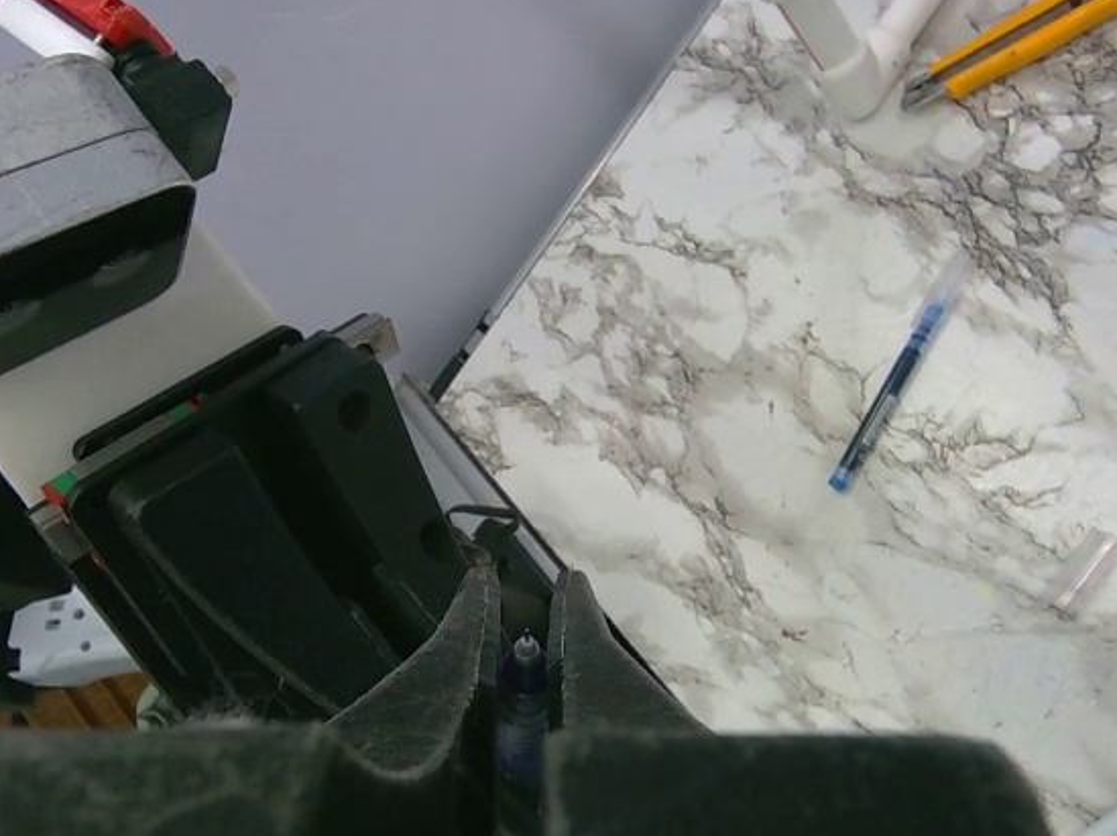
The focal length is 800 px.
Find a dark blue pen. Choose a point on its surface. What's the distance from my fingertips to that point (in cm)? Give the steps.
Where the fingertips would meet: pixel (540, 588), depth ≈ 14.9 cm
Dark blue pen: pixel (947, 285), depth ≈ 42.8 cm
Forward = object depth - fingertip depth = 42.8 - 14.9 = 27.9 cm
Right of the fingertips ≈ 20.8 cm
Down from the fingertips ≈ -12.6 cm
Straight-line distance = √(forward² + right² + down²) = √(27.9² + 20.8² + (-12.6)²) = 37.0 cm
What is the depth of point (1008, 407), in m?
0.399
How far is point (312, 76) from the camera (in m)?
0.530
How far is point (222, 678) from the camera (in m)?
0.160
